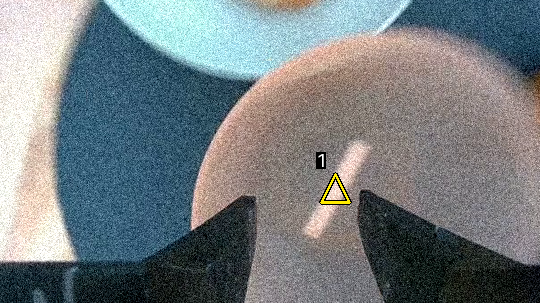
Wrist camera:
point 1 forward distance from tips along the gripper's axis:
3.2 in
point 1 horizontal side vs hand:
right
